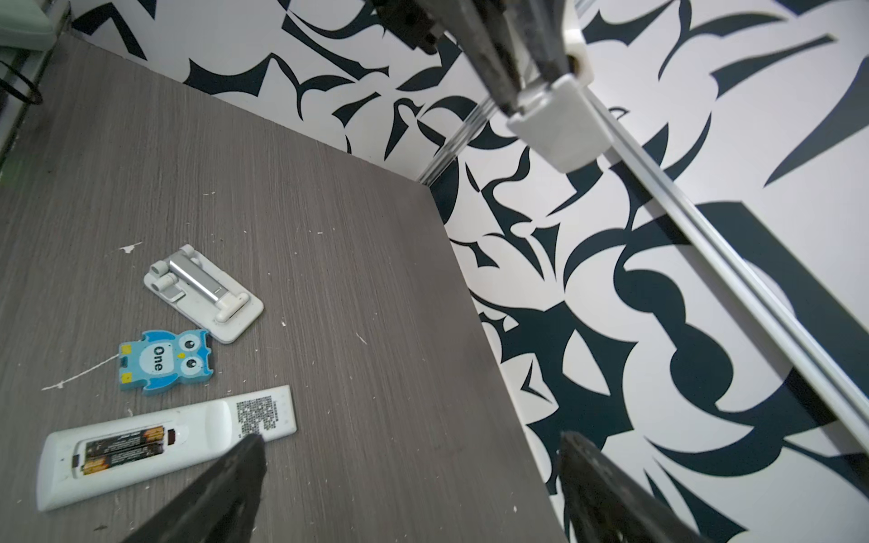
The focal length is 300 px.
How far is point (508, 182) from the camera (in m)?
0.74
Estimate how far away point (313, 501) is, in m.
0.32
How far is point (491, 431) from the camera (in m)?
0.55
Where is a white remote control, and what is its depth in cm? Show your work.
Pixel: (101, 457)
Endpoints: (152, 413), (170, 471)
Size in pixels = √((170 − 152)² + (471 − 413)²) = 61 px
Actual size ≈ 4.9 cm
Distance = focal length × actual size ÷ size in pixels = 300 × 4.9 ÷ 61 = 24.1 cm
